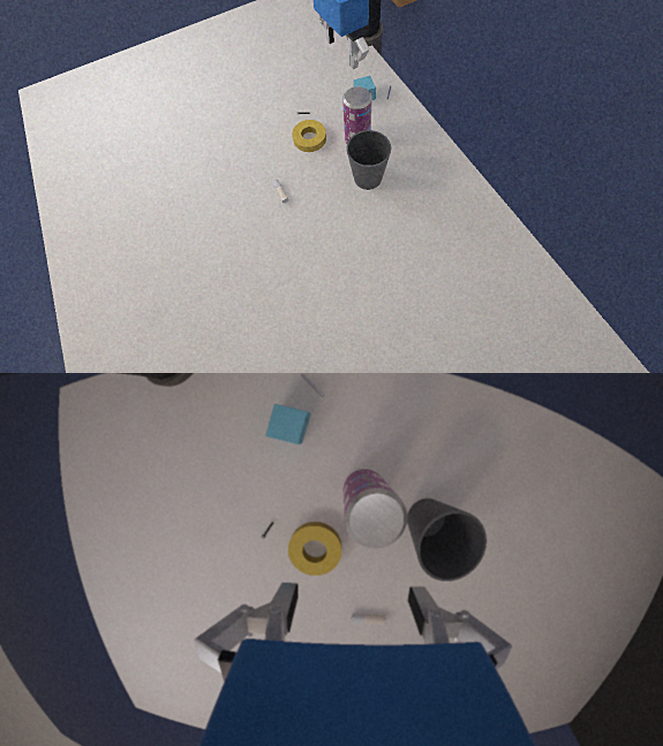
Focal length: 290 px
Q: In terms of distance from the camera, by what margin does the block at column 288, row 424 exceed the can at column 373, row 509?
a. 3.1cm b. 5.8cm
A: b.
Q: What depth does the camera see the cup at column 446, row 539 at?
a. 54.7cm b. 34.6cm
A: b.
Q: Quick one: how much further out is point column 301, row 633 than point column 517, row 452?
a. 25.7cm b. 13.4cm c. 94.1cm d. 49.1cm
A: b.
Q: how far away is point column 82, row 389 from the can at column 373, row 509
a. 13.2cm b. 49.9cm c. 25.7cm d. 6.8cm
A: b.
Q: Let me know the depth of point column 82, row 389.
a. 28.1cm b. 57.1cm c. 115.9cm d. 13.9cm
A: a.
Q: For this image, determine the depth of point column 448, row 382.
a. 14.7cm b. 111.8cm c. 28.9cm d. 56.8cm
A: c.
